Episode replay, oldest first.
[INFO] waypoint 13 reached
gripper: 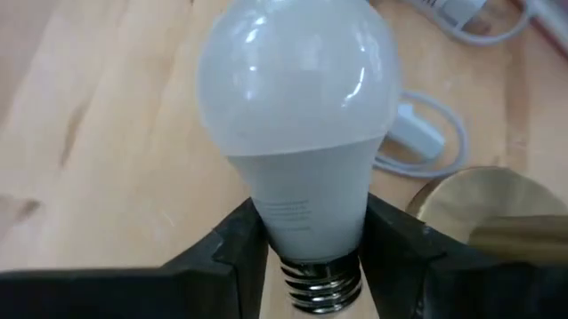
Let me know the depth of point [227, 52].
approximately 6 cm

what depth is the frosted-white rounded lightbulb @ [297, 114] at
approximately 6 cm

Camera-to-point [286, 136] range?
approximately 6 cm

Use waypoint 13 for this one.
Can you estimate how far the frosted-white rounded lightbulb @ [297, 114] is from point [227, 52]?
approximately 2 cm

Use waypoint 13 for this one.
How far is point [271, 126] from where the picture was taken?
approximately 6 cm

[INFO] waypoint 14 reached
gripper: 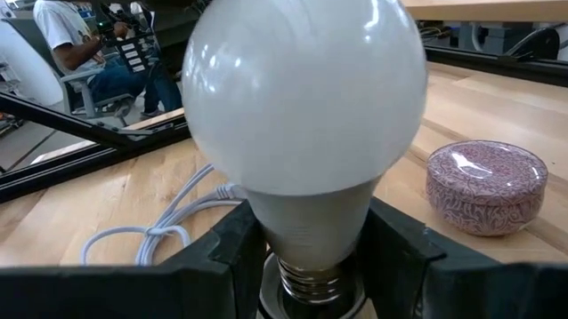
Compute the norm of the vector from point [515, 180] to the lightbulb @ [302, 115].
approximately 16 cm

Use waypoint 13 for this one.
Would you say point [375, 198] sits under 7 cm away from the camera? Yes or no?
no

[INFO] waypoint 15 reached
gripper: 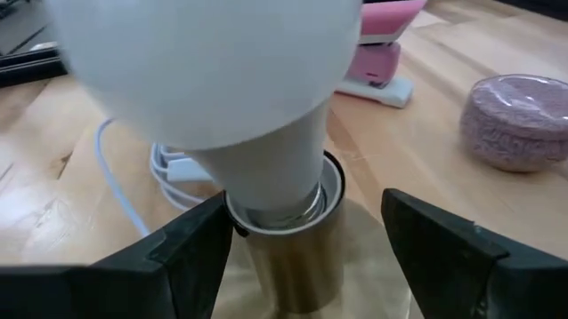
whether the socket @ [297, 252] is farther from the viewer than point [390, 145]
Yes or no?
no

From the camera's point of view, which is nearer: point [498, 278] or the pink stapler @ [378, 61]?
point [498, 278]

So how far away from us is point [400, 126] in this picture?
approximately 22 cm

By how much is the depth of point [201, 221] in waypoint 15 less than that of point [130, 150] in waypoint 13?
8 cm

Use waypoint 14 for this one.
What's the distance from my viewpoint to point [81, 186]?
approximately 37 cm

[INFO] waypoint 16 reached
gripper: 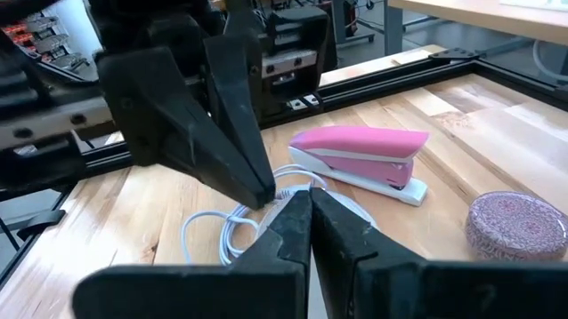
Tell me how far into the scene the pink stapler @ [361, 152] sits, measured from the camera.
approximately 28 cm

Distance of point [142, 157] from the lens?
approximately 14 cm

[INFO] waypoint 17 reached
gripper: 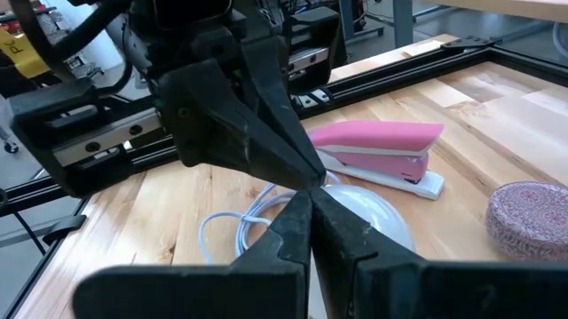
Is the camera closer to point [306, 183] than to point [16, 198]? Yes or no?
yes

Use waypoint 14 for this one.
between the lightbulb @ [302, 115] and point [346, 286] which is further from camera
point [346, 286]

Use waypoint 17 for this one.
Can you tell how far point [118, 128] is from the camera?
approximately 14 cm

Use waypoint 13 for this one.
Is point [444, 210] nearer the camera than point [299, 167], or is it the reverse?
point [299, 167]

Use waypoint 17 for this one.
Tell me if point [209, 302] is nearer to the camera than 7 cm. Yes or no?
yes

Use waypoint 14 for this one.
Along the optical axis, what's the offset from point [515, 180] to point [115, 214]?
approximately 14 cm

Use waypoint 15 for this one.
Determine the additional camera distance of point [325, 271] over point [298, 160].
approximately 4 cm

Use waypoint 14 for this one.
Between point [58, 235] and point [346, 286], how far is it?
approximately 31 cm

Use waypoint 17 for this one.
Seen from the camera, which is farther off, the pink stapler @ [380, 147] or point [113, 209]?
point [113, 209]

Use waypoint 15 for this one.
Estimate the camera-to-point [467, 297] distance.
approximately 7 cm

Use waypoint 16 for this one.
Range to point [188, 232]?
approximately 32 cm

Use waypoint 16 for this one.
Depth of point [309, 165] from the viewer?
approximately 35 cm

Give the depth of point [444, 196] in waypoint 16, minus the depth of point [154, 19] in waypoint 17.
15 cm

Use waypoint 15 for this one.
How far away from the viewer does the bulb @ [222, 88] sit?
approximately 5 cm

